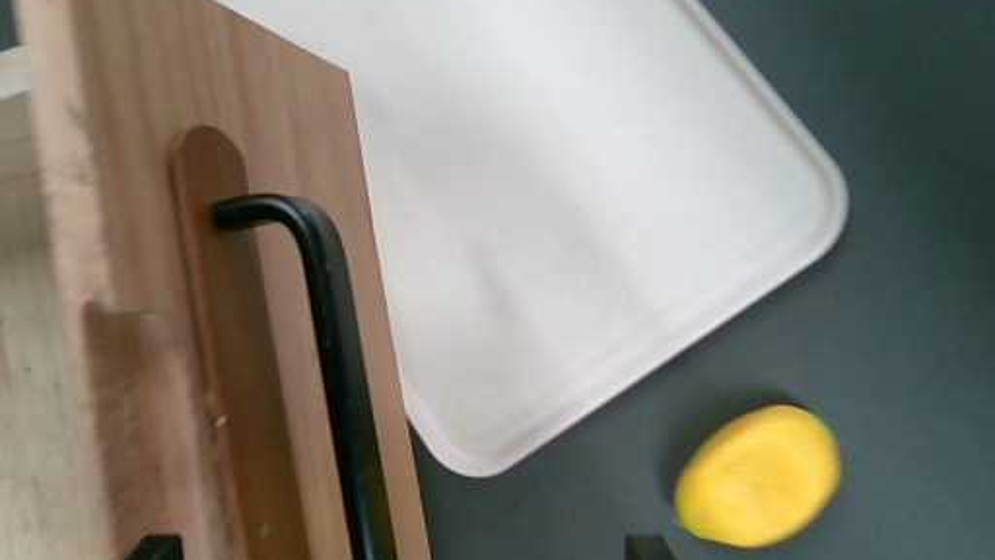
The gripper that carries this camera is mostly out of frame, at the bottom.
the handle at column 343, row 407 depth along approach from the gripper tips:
0.021 m
